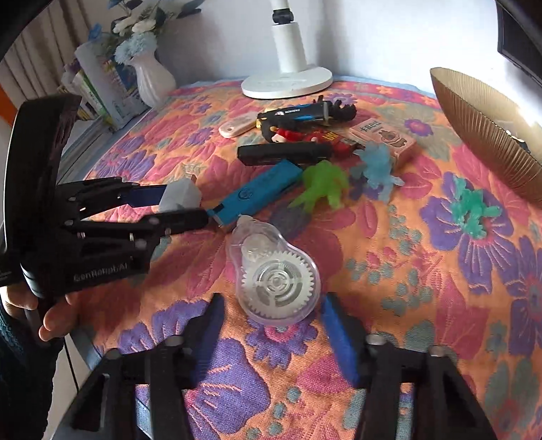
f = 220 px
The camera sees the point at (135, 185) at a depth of 16.6 cm.
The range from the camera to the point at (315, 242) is 14.3 cm.
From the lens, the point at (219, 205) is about 16.4 cm away.
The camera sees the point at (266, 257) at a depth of 12.9 cm.
